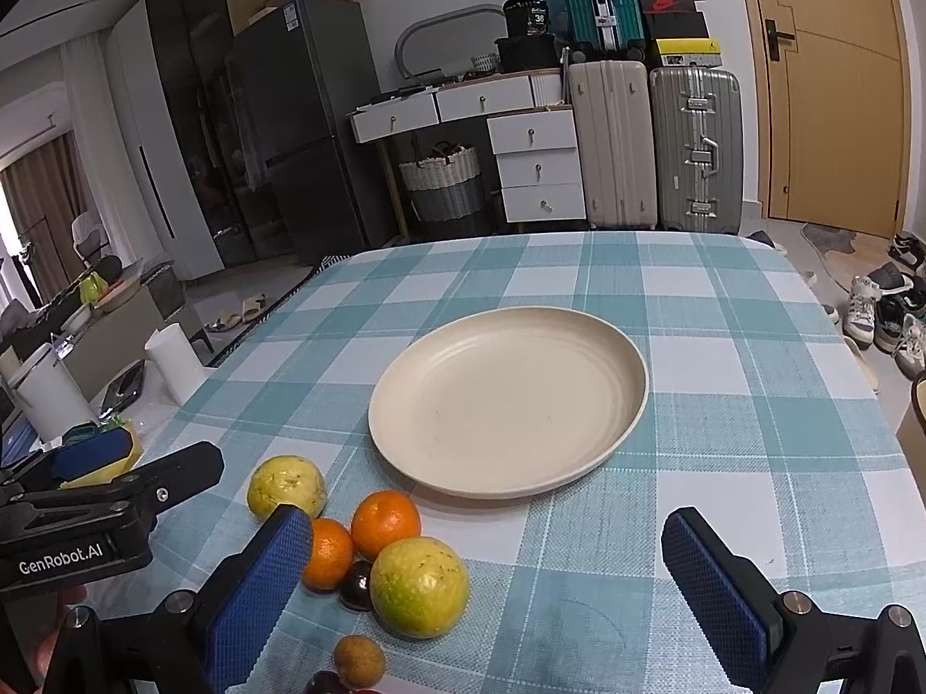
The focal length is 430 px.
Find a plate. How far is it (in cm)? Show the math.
Position in the image: (503, 404)
Edge pixels: (371, 433), (647, 372)
Apparent span = sqrt((647 - 371)^2 + (433 - 372)^2) = 283 px
Physical span ≈ 20.2 cm
Distance = focal length * physical span / apparent span = 430 * 20.2 / 283 = 30.7 cm
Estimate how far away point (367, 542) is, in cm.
22.5
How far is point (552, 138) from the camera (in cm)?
150.7
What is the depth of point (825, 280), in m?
1.265
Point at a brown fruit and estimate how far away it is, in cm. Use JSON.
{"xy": [361, 664], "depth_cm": 17.0}
